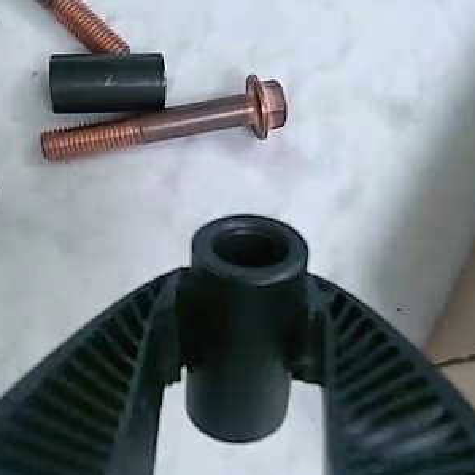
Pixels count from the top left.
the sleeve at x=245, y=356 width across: 22 millimetres
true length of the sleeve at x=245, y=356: 42 millimetres
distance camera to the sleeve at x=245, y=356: 121 millimetres
